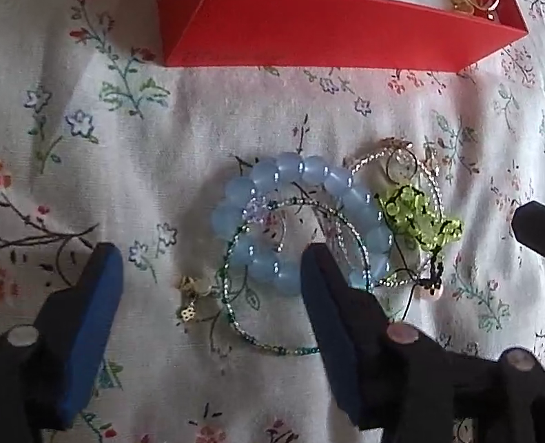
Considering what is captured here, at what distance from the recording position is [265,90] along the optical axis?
16.1cm

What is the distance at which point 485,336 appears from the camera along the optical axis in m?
0.205

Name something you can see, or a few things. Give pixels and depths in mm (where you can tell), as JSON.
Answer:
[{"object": "small gold charm", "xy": [189, 297], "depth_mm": 142}, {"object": "pale blue bead bracelet", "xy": [295, 210]}, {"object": "thin green beaded strand", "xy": [261, 334]}, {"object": "red box", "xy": [337, 30], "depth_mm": 142}]

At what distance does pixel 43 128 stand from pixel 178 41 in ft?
0.174

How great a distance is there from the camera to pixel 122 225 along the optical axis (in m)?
0.131

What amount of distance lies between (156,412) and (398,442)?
0.095 meters

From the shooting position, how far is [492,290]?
214mm

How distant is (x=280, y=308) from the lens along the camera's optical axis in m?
0.158

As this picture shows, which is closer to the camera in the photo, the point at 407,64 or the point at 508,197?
the point at 407,64

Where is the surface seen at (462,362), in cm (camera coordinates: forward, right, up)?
(8.2, 4.1, -3.1)

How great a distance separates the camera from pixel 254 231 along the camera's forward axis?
155 mm

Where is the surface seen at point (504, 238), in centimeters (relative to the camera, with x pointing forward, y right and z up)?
(21.9, 13.4, -1.5)

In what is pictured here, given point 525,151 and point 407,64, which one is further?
point 525,151

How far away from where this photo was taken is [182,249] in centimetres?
14.2

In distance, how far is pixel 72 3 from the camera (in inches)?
4.84

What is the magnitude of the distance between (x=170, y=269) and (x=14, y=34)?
98 mm

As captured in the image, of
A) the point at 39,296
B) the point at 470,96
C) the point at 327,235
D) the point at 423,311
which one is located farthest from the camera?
the point at 470,96

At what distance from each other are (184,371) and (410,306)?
0.107 meters
